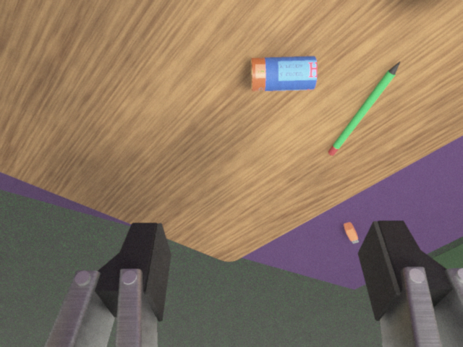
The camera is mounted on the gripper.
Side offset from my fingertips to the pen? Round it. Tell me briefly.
From here, 4 in right.
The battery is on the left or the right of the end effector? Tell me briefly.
The battery? right.
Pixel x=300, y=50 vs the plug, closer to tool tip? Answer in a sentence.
Pixel x=300, y=50 is nearer.
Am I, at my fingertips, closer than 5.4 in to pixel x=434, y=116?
No.
